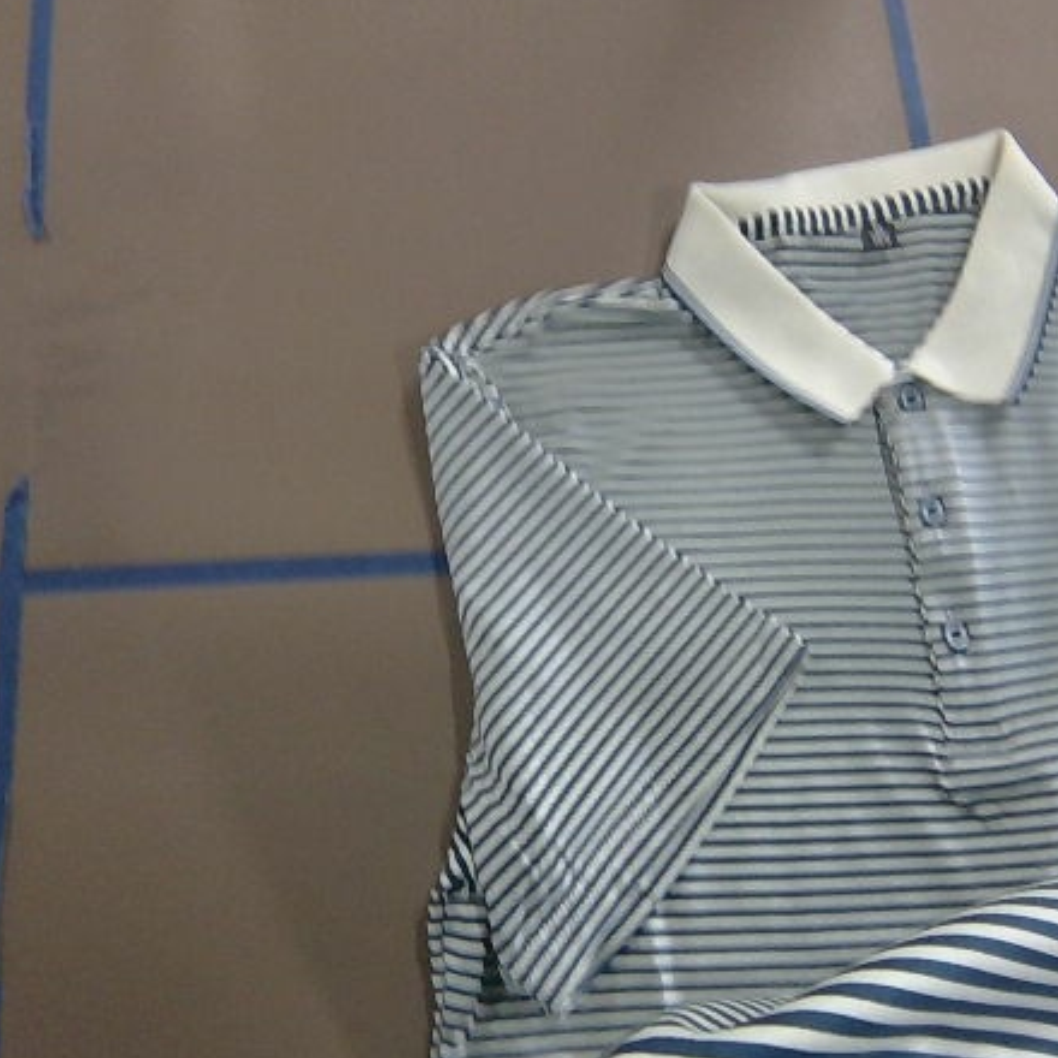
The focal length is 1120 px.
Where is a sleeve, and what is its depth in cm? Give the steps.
Location: (631, 681)
Edges: (472, 675), (801, 645)
Span in the image = √((801 - 472)² + (675 - 645)²) = 330 px
Real span ≈ 13.1 cm
Depth = focal length × real span / span in the image = 1120 × 13.1 / 330 = 44.5 cm
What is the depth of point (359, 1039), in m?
0.401
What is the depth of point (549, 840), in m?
0.411
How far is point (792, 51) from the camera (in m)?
0.525
